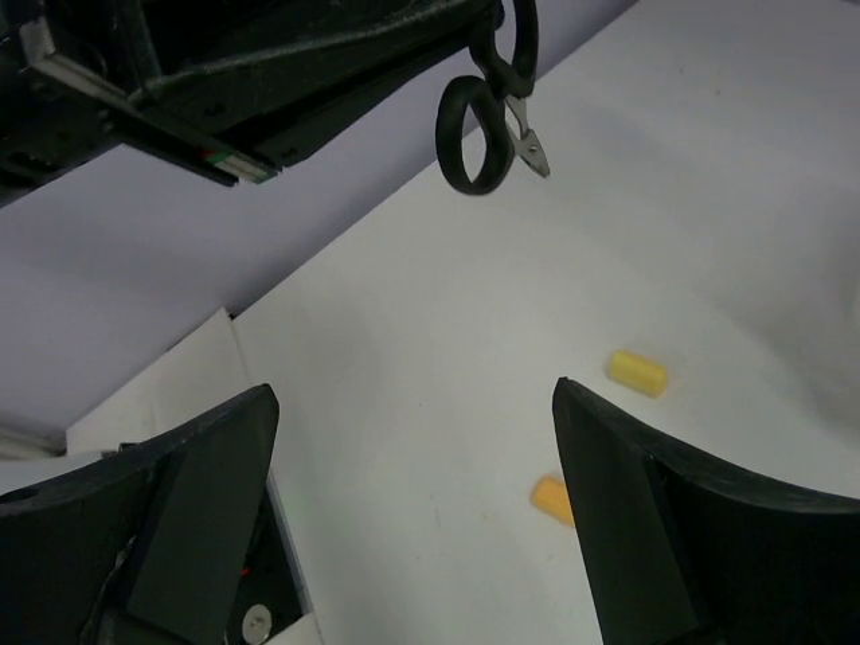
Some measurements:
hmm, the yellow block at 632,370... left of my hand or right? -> Should be right.
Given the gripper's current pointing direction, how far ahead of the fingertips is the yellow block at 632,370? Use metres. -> The yellow block at 632,370 is 0.143 metres ahead.
